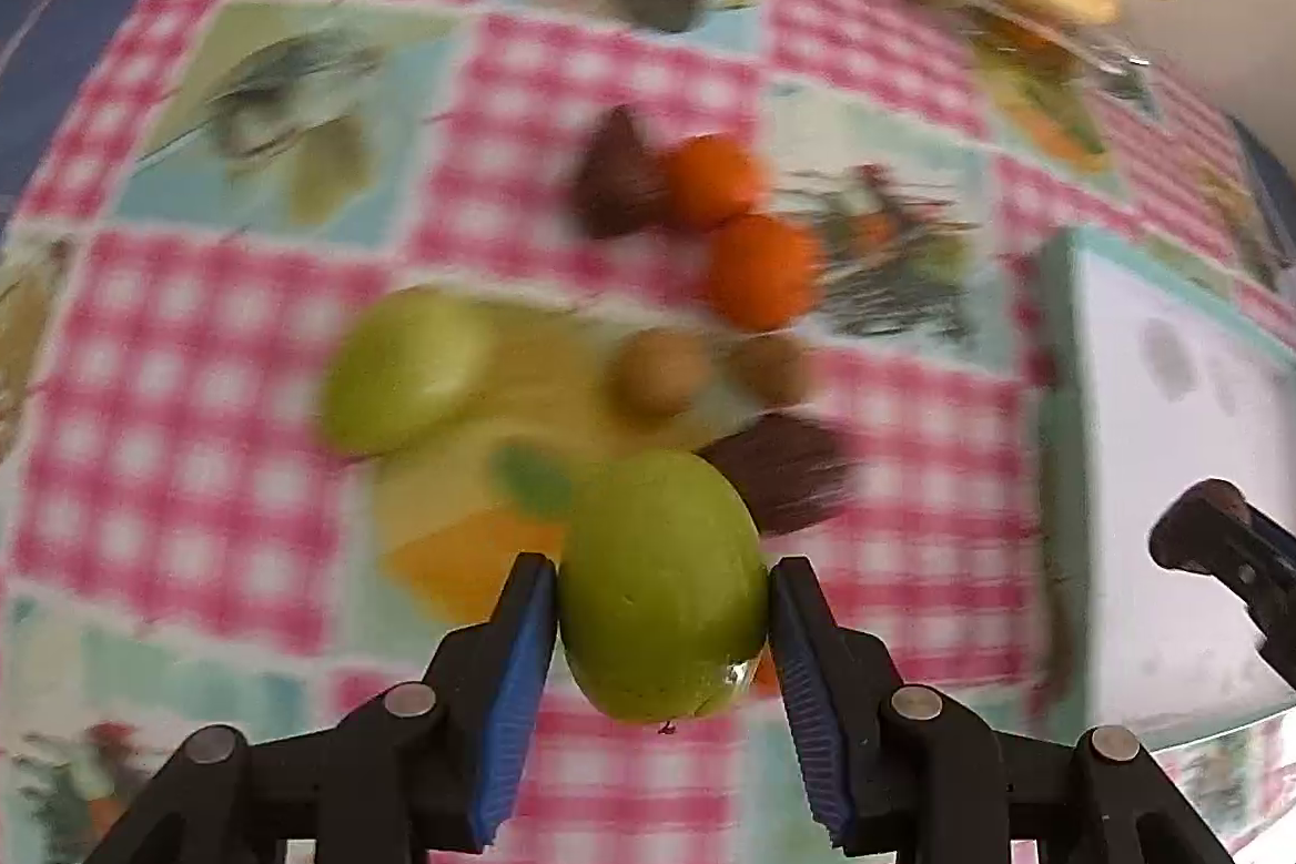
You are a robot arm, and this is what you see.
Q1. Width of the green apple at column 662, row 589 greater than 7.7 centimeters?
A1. No

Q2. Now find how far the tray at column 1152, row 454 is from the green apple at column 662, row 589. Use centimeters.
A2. Approximately 29.3 centimeters.

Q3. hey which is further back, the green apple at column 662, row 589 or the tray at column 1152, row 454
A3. That's the tray.

